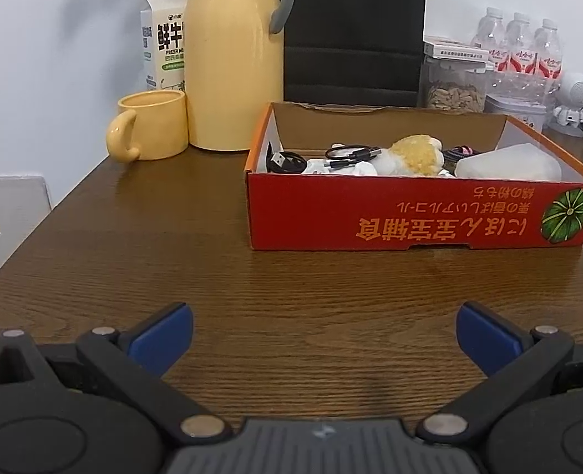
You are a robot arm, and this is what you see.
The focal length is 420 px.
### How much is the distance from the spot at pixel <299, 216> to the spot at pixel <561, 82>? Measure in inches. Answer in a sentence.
The real-world distance between the spot at pixel <299, 216> and the spot at pixel <561, 82> is approximately 26.9 inches.

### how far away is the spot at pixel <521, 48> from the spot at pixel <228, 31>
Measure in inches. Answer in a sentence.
A string stretched from the spot at pixel <228, 31> to the spot at pixel <521, 48> would measure 21.7 inches.

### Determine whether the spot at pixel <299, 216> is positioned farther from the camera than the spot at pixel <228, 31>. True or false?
False.

